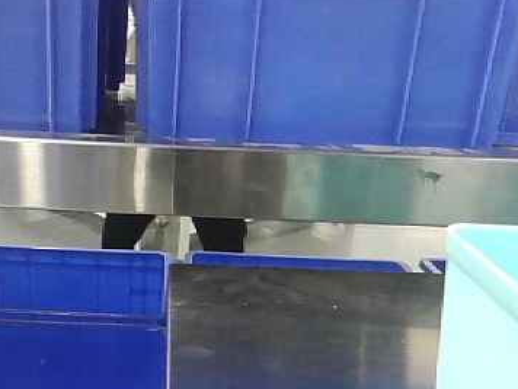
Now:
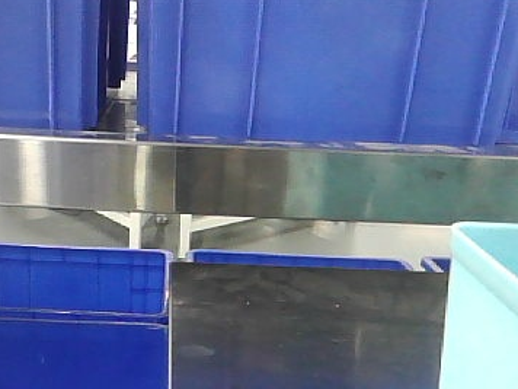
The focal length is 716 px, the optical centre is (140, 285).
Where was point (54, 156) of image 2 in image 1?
[53, 158]
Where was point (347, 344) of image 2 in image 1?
[344, 345]
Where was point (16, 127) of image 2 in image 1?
[16, 129]
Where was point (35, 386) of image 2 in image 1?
[35, 387]
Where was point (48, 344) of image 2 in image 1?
[48, 345]
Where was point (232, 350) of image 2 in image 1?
[230, 351]
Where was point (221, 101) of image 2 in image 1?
[220, 103]
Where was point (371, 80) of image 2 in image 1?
[369, 83]
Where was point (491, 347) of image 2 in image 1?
[486, 347]
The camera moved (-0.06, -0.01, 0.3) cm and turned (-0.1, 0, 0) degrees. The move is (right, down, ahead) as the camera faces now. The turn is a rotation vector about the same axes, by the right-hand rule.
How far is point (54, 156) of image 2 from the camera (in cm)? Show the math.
In image 1: (53, 158)
Lens distortion: small
Without the rotation = (53, 158) rotated by (0.1, 0, 0) degrees = (53, 157)
Disparity in x = 53 - 54 = -1 px, too small to triangulate
Depth by eye ≈ 56.9 cm
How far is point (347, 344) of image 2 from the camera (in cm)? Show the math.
In image 1: (344, 345)
Lens distortion: small
Without the rotation = (344, 345) rotated by (0.1, 0, 0) degrees = (344, 344)
Disparity in x = 344 - 347 = -3 px, too small to triangulate
Depth by eye ≈ 49.2 cm
